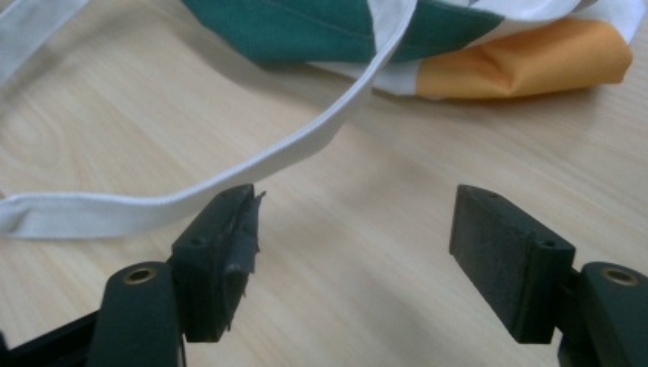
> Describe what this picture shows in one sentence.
Two dark gripper fingers are held over a light wood-grain surface, with a white strap and a bundle of green, white and orange fabric lying beyond them.
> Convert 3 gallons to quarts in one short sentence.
3 gallons is equal to 12 quarts.
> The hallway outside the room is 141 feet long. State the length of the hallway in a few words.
141 feet
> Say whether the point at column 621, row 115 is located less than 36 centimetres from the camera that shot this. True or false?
true
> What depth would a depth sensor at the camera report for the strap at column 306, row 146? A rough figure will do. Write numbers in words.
eighteen centimetres
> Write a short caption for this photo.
Gripper reaching toward colorful fabric
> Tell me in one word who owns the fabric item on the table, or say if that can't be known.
Unknown
